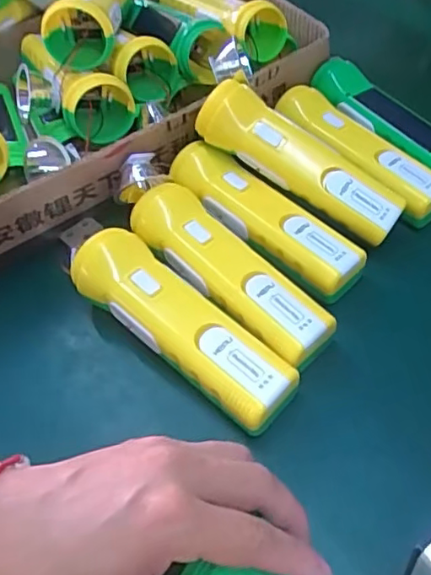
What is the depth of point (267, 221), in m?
0.41
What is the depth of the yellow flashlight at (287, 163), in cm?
43.3
